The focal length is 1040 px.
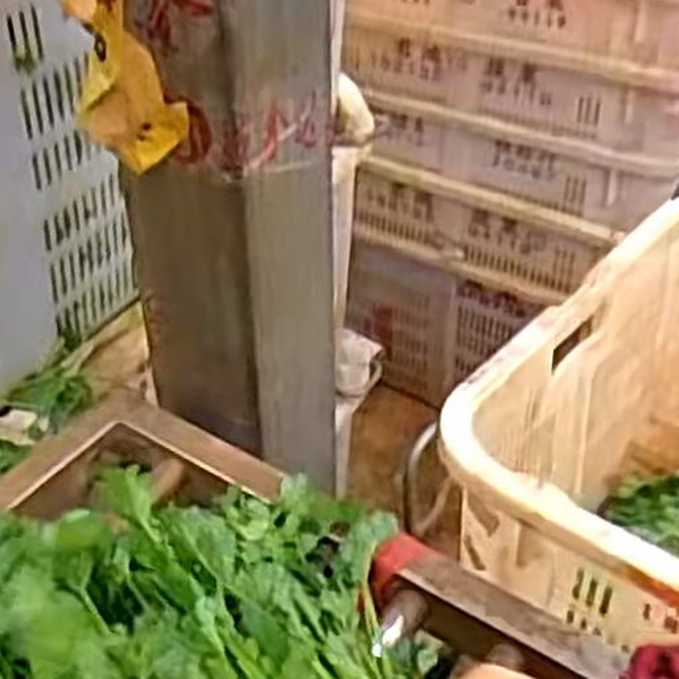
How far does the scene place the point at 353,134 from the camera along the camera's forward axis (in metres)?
1.222

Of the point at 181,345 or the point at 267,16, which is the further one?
the point at 181,345

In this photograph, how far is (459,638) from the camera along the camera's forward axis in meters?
0.556

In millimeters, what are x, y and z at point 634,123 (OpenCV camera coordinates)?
(412, -304, 1562)

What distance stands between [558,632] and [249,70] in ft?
1.118

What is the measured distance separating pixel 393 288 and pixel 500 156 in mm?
349

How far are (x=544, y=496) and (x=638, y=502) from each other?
42.5cm

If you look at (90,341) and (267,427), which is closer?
(267,427)

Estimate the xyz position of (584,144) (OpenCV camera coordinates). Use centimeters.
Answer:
(35.3, -28.4, 160.6)

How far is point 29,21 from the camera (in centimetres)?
68.4

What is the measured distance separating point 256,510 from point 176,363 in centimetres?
17.7

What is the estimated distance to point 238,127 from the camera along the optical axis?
0.591 m

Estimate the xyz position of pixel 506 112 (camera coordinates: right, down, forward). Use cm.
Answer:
(24.7, -34.2, 164.9)

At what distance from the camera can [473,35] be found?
164.7cm

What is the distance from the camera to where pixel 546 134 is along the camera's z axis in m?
1.620

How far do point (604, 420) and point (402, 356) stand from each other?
876mm

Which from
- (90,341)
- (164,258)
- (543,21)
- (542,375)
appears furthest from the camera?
(543,21)

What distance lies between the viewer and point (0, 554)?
0.445 metres

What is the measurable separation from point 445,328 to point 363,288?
0.548 ft

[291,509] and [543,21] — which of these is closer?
[291,509]

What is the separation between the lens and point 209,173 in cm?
60.7

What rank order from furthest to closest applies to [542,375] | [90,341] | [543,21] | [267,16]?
[543,21] → [542,375] → [90,341] → [267,16]

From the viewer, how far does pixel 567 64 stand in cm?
155.8
